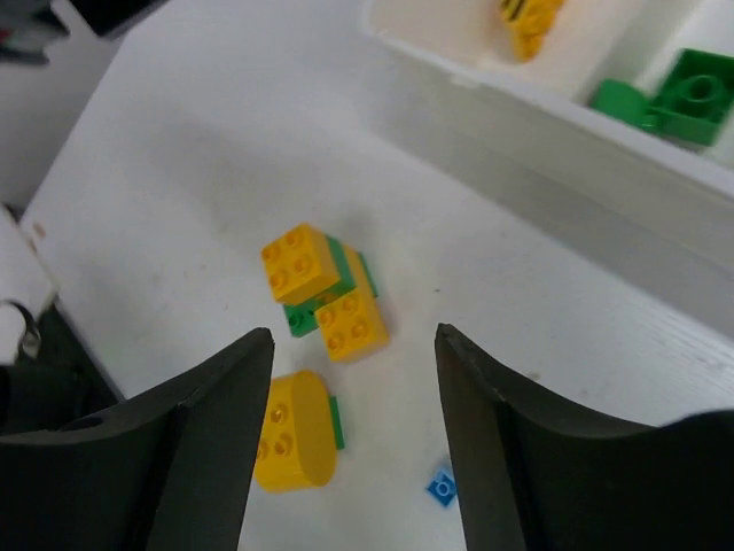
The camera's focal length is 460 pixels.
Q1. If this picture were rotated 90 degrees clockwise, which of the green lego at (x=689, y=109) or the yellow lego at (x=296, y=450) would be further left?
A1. the yellow lego

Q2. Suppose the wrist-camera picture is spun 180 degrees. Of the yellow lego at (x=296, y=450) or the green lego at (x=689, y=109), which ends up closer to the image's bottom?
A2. the green lego

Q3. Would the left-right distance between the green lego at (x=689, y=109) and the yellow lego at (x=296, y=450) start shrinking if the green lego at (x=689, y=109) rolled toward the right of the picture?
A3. no

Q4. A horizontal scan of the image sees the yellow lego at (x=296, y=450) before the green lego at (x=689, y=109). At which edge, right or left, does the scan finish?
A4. right

